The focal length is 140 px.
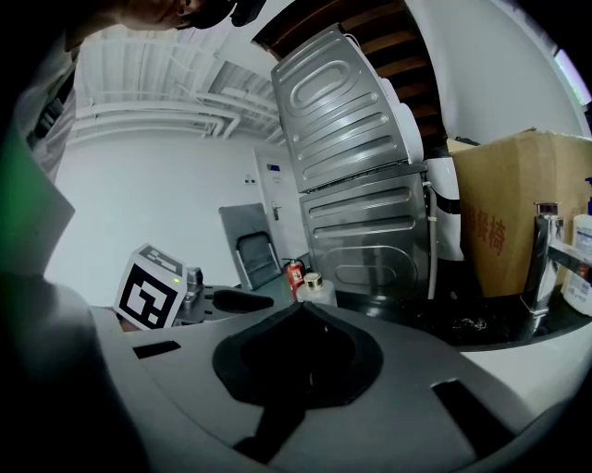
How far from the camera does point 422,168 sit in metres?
0.316

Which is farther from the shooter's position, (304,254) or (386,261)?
(304,254)

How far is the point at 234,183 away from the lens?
1.781 metres

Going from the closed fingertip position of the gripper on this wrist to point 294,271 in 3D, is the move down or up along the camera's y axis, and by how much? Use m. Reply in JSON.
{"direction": "down", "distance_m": 0.213}

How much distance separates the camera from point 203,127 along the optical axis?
1.349 metres

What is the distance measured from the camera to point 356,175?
462 mm

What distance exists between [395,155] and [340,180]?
0.692 ft

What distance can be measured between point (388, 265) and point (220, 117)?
7.477ft

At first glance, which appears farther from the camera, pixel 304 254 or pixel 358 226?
pixel 304 254

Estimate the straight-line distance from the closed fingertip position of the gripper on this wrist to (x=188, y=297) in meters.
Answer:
0.117

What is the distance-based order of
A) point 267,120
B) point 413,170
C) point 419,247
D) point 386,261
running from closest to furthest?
point 413,170, point 419,247, point 386,261, point 267,120

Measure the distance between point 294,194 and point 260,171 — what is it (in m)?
0.801

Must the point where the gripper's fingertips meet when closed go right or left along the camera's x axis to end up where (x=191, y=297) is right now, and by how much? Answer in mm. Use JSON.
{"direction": "left", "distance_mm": 113}

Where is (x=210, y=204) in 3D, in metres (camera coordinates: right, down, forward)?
(-1.119, -0.365, 1.525)

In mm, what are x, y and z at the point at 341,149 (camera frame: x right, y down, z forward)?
(150, -314, 457)

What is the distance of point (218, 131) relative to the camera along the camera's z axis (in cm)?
149.8

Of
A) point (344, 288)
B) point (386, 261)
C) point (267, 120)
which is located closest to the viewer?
point (386, 261)

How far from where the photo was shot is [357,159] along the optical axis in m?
0.434

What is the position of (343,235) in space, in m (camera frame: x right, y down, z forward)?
(0.168, 0.004, 0.538)

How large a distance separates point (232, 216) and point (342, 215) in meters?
1.436

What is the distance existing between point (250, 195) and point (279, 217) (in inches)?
24.47

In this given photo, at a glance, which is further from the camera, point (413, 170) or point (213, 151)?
point (213, 151)

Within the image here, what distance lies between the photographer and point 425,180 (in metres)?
0.353

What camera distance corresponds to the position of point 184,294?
10.1 cm

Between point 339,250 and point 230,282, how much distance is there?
1.595 metres

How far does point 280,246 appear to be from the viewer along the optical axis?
2.303 m

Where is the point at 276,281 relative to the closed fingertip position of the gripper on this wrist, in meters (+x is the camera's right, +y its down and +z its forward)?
(-0.341, 0.605, 1.760)
